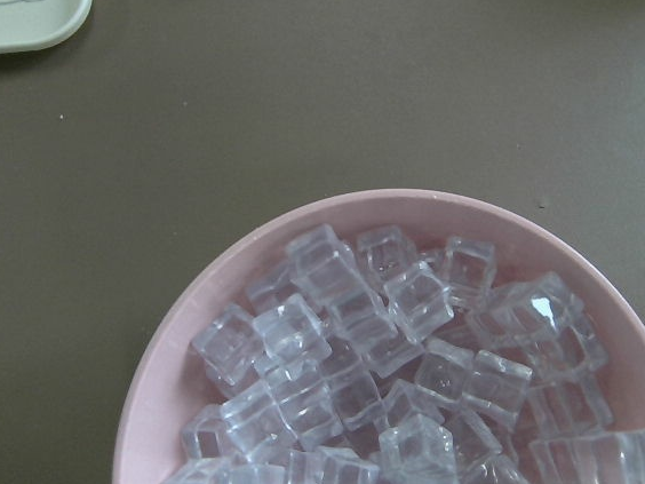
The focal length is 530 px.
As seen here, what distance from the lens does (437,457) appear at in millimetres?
227

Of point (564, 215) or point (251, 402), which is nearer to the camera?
point (251, 402)

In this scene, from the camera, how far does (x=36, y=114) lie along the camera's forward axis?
12.14 inches

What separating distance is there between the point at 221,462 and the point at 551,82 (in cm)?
26.9

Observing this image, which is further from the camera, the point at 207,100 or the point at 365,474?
the point at 207,100

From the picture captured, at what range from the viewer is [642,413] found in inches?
7.88

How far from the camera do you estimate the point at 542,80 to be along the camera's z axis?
12.09 inches

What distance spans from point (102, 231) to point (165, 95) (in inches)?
3.40

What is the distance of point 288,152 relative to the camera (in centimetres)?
30.3

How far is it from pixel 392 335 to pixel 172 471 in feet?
0.344

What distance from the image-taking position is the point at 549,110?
0.304 meters

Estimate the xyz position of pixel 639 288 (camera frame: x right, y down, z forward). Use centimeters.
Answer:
(17.5, 2.6, 28.8)

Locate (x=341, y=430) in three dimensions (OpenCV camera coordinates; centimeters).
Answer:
(0.8, 8.4, 23.8)

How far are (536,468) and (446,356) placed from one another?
0.193 ft

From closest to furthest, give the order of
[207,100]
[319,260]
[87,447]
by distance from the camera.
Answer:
[319,260]
[87,447]
[207,100]

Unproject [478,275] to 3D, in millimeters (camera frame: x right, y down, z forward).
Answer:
(67, 14, 225)

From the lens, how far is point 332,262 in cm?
21.2

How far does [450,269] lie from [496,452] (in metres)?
0.082

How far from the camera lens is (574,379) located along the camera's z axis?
217 mm

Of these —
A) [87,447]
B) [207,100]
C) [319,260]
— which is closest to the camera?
[319,260]

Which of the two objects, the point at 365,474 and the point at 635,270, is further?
the point at 635,270

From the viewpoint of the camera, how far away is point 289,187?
0.985 feet

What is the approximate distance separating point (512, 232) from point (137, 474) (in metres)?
0.165
